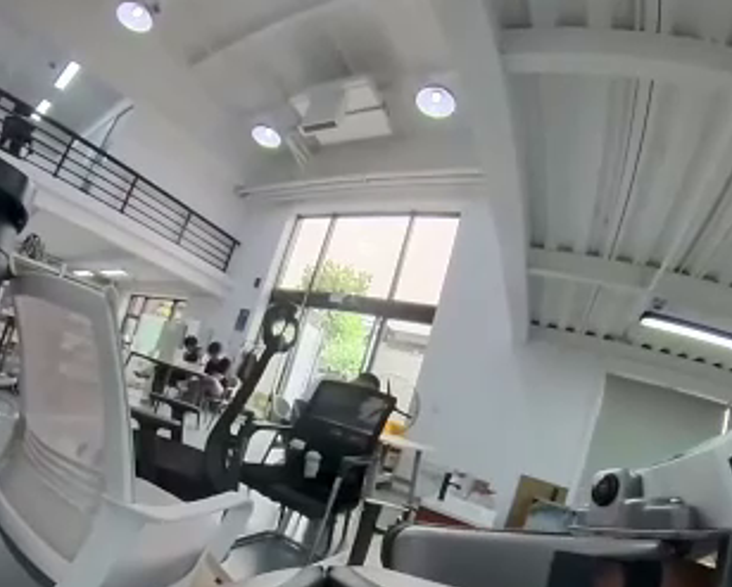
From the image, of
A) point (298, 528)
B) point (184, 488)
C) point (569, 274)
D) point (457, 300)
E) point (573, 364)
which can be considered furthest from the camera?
point (457, 300)

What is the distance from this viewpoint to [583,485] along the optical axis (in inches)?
134.05

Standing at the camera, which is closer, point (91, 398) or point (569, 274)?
point (91, 398)

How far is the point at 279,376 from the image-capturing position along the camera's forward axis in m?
5.332

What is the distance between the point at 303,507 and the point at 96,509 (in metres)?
1.004

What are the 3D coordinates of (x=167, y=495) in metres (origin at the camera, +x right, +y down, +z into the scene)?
(-0.538, 0.525, 0.772)

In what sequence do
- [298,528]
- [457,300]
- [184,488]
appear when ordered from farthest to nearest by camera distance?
[457,300] > [298,528] > [184,488]

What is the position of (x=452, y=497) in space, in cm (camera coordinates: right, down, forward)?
(56.8, 122.9, 195.6)

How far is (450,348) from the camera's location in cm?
448.9

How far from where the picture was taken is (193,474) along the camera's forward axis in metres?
0.976

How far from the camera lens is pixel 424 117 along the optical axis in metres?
5.054

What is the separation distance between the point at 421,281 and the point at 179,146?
171.84 inches

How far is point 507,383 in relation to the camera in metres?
4.065

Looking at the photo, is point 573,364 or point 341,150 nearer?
point 573,364

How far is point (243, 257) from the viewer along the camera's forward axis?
246.73 inches

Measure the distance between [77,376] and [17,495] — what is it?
311 millimetres

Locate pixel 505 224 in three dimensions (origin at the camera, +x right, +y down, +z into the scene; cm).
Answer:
(92.5, -48.2, 243.3)

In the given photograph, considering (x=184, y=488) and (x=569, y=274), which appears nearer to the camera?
(x=184, y=488)

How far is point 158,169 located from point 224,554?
235.33 inches

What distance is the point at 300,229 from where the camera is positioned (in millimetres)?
6333

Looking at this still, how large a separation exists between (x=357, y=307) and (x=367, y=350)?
2.244 ft

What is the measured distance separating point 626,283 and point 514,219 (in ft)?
3.812

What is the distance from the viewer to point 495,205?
2.290 meters
